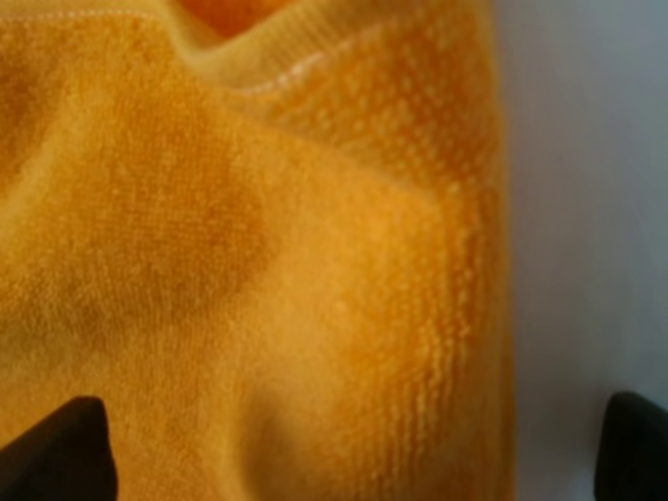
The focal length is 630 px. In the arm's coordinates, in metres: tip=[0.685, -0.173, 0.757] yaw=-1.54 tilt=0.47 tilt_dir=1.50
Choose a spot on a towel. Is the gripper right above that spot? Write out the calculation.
Towel: pixel (254, 245)
Where the gripper would land: (349, 409)
Error right in the image ≈ -0.026 m
Error up in the image ≈ 0.026 m
Image right, in the arm's axes = (cos(yaw), sin(yaw)) = (cos(-1.54), sin(-1.54)) = (0.031, -1.000)
Image up, in the arm's axes = (-sin(yaw), cos(yaw)) = (1.000, 0.031)
Move = error right · image right + error up · image up = -0.026 · (0.031, -1.000) + 0.026 · (1.000, 0.031) = (0.025, 0.027) m
Goal = tip + move = (0.685, -0.173) + (0.025, 0.027) = (0.710, -0.146) m
Length of the move = √(0.025² + 0.027²) = 0.037 m
Lined up (within 0.02 m)? 0.037 ≥ 0.02, so no
